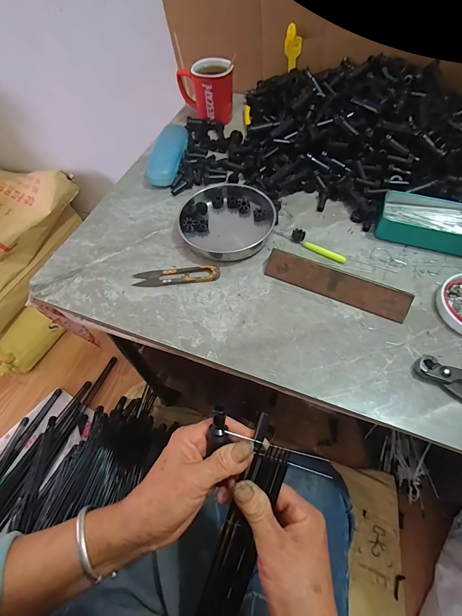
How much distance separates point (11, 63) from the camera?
1332 millimetres

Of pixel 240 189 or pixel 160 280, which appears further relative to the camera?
pixel 240 189

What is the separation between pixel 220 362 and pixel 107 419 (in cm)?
72.1

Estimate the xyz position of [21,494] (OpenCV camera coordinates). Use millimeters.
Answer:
(-660, 587, 989)

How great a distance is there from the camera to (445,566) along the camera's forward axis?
2.614 feet

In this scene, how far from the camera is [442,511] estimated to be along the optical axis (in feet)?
2.965

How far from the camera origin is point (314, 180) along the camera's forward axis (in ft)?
1.719

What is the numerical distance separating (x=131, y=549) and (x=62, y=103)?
76.99 inches

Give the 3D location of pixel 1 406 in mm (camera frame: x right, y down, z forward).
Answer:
(-873, 372, 1191)

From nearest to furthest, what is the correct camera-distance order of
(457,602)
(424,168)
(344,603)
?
1. (344,603)
2. (424,168)
3. (457,602)

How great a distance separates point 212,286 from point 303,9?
1.886ft

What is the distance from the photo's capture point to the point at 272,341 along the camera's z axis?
0.379 meters

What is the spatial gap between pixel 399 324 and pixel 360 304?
51mm

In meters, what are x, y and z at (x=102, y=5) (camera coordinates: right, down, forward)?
(-0.587, -1.380, 1.433)

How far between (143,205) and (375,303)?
1.270 ft

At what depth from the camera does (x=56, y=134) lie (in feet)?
5.324

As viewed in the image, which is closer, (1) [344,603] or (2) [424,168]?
(1) [344,603]

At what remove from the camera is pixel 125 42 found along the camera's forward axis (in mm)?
1566

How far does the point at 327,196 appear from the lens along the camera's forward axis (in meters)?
0.504

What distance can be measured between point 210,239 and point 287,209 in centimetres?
13.7

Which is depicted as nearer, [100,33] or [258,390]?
[258,390]

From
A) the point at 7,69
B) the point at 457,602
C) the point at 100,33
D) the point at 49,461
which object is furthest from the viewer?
the point at 100,33

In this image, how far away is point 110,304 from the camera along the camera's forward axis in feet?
1.373
